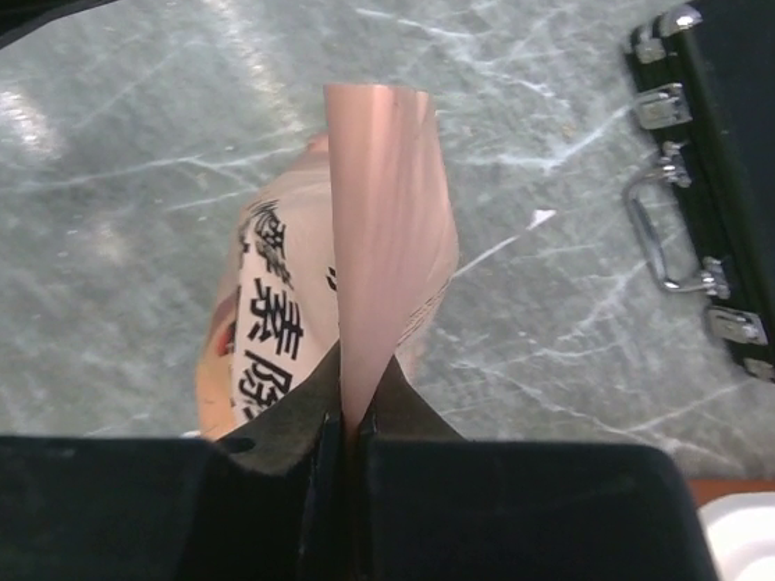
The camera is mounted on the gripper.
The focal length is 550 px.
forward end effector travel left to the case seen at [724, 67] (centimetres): 25.4
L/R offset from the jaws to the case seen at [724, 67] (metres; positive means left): -0.228
